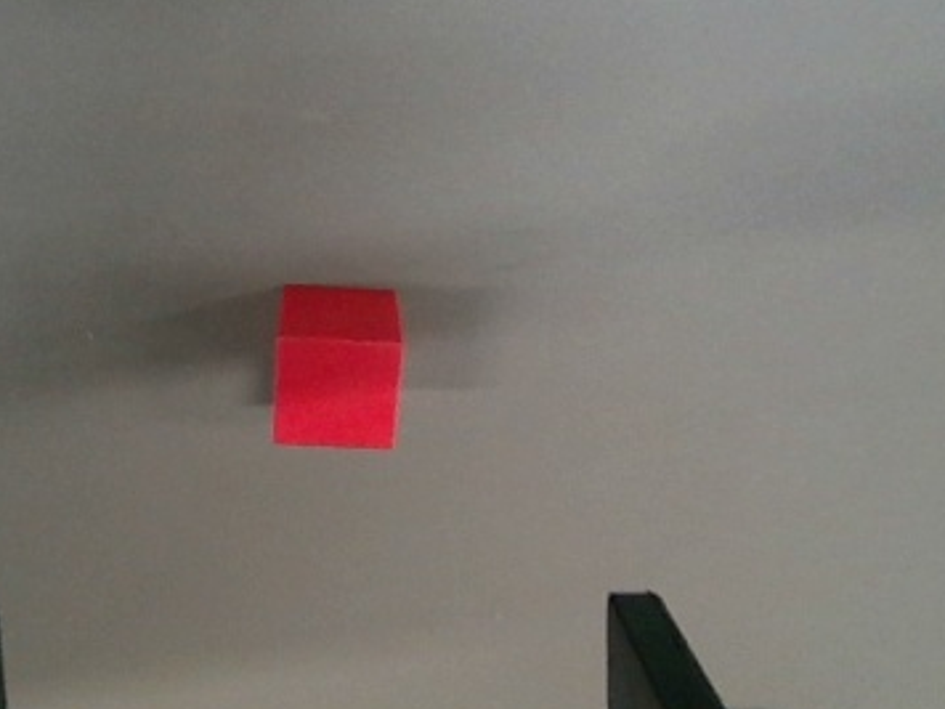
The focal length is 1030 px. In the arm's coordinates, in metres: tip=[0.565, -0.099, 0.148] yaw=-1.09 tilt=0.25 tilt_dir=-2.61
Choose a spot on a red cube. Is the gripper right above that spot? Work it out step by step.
Red cube: pixel (343, 335)
Going straight down, the gripper lands at: (325, 257)
Offset right in the picture ≈ 0.006 m
Offset up in the picture ≈ -0.011 m
Picture right, in the arm's axes = (cos(yaw), sin(yaw)) = (cos(-1.09), sin(-1.09)) = (0.462, -0.887)
Picture up, in the arm's axes = (-sin(yaw), cos(yaw)) = (0.887, 0.462)
Move = offset right * picture right + offset up * picture up = 0.006 * (0.462, -0.887) + (-0.011) * (0.887, 0.462) = (-0.007, -0.010) m
New position = tip + move = (0.565, -0.099) + (-0.007, -0.010) = (0.558, -0.109) m
Distance to move = sqrt((-0.007)^2 + (-0.010)^2) = 0.012 m
Lined up (within 0.02 m)? 0.012 < 0.02, so yes
